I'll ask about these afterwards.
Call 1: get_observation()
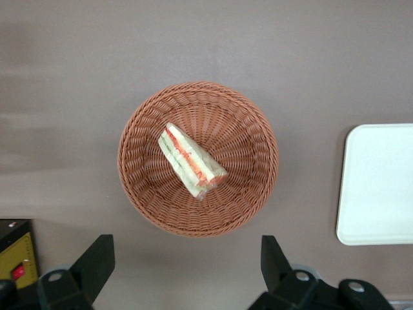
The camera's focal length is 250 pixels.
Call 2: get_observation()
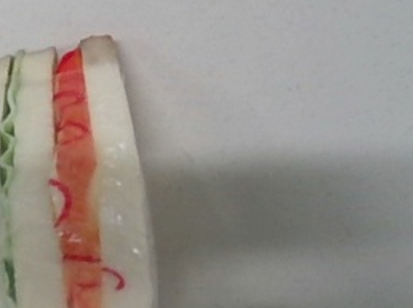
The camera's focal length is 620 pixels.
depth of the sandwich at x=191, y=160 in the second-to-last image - 40.8cm
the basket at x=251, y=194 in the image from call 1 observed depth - 49.2cm
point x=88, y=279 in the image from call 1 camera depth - 11.6cm
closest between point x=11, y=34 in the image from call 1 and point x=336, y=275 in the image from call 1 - point x=11, y=34 in the image from call 1
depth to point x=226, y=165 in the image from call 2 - 21.7cm
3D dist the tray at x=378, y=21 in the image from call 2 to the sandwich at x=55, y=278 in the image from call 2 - 14.0cm
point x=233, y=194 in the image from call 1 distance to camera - 51.4cm
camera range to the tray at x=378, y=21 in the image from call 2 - 21.9cm
